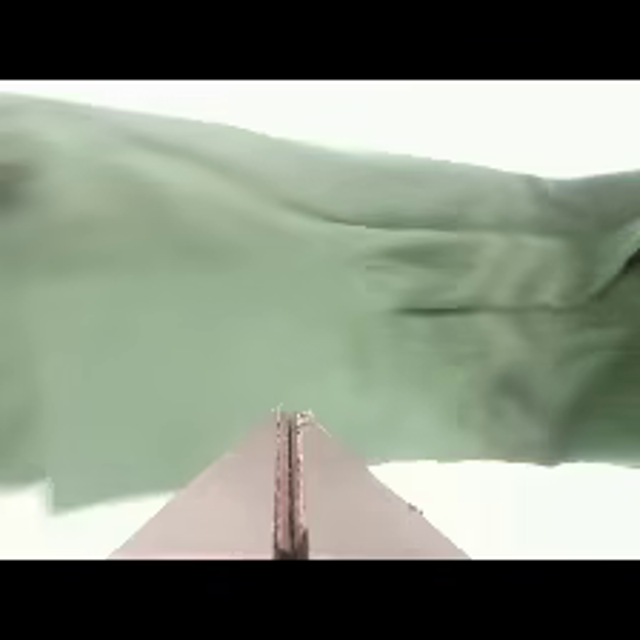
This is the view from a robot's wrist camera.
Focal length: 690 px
* **pixel (241, 121) depth estimate (mm):** 310
* **Euclidean distance pixel (378, 132) to pixel (241, 121) (mm):** 78
* **pixel (301, 127) z-depth (mm):** 327
* **camera-to-pixel (252, 118) distance (mm):** 313
* **farther of pixel (378, 132) and pixel (187, 107):** pixel (378, 132)
